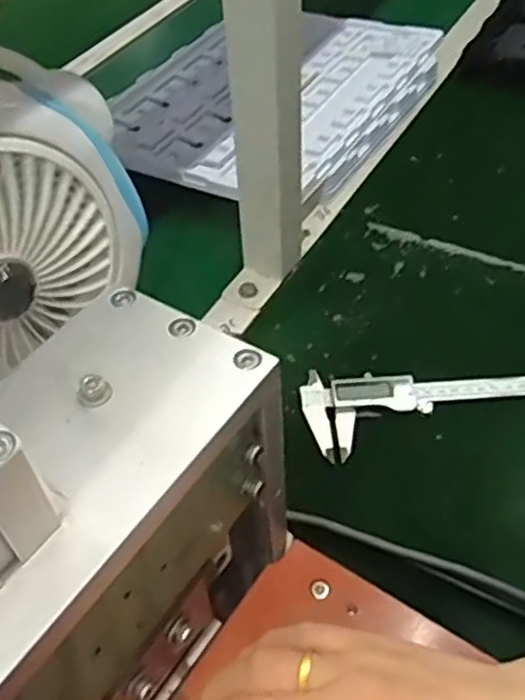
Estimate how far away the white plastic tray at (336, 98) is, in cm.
80.4
